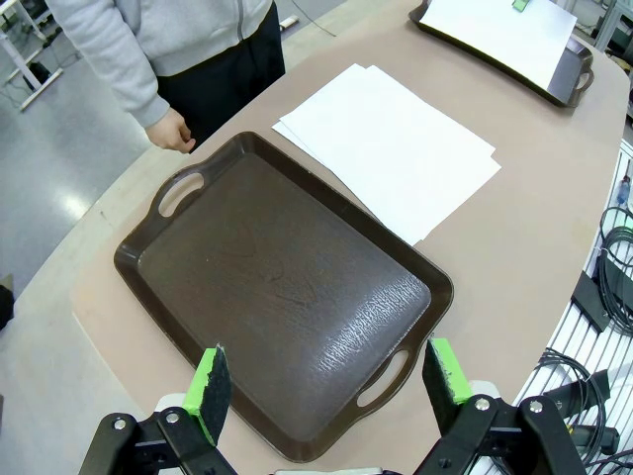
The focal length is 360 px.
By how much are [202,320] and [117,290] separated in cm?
15.6

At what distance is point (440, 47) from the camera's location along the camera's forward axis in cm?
61.6

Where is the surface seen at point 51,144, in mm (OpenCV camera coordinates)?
(-1807, -669, 1899)

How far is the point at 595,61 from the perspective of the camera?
60.0 cm

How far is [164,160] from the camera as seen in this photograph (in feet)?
5.59

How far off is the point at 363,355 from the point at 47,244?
6.400ft

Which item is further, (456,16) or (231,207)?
(456,16)

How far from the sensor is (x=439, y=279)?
16.86 inches

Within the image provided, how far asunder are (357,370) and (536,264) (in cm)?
29.3

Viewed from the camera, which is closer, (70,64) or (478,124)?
(478,124)

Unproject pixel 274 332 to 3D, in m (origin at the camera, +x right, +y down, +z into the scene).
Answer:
(-0.053, 0.111, 0.435)

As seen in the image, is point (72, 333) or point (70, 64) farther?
point (70, 64)

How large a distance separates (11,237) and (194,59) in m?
1.98

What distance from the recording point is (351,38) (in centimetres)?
64.0

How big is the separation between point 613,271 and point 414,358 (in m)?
0.52

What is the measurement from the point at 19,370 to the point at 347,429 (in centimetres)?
191.4

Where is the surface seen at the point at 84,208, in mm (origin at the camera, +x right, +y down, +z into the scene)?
(-1262, -189, 1653)

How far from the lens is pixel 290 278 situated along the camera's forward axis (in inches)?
18.08

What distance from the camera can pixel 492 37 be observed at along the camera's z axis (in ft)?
2.03

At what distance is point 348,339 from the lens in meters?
0.42

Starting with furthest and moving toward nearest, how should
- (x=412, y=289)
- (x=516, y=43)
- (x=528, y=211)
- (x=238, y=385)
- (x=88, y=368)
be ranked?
(x=88, y=368) → (x=516, y=43) → (x=528, y=211) → (x=412, y=289) → (x=238, y=385)

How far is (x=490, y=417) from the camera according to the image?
0.08 meters

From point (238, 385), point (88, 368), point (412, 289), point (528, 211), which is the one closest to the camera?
point (238, 385)
